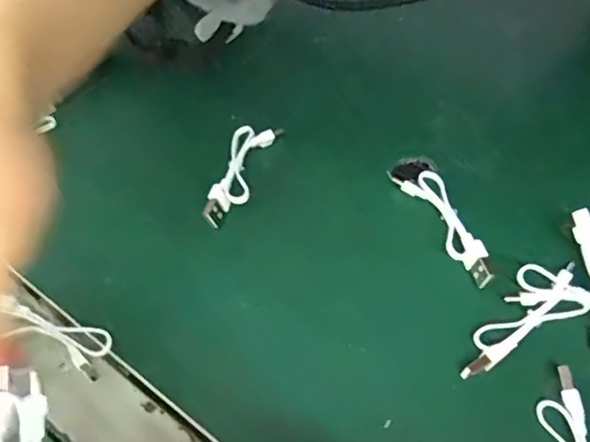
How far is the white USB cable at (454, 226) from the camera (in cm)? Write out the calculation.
Edges: (396, 178), (481, 288)
True span ≈ 7.6 cm
Apparent span = √((481 − 396)² + (288 − 178)²) = 139 px
Focal length ≈ 570 px
Depth = focal length × true span ÷ apparent span = 570 × 7.6 ÷ 139 = 31.2 cm
